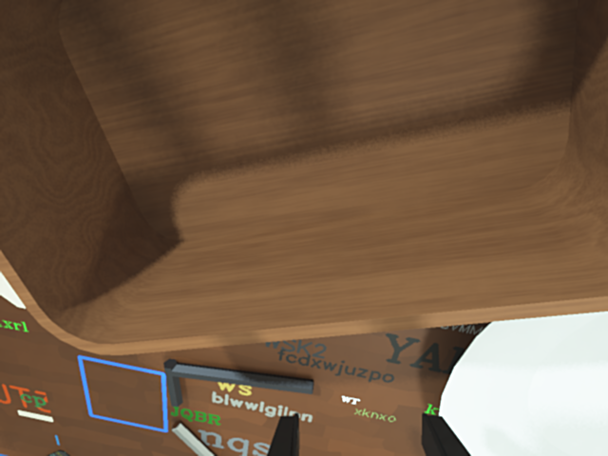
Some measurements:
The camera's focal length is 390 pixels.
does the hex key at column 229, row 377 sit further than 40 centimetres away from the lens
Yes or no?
No
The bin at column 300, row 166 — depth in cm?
13.7 centimetres
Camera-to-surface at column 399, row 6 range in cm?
11.1 centimetres
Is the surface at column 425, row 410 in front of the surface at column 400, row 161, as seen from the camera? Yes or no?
No
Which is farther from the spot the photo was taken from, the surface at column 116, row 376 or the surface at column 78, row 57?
The surface at column 116, row 376
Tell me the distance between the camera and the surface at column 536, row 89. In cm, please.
11.7 centimetres
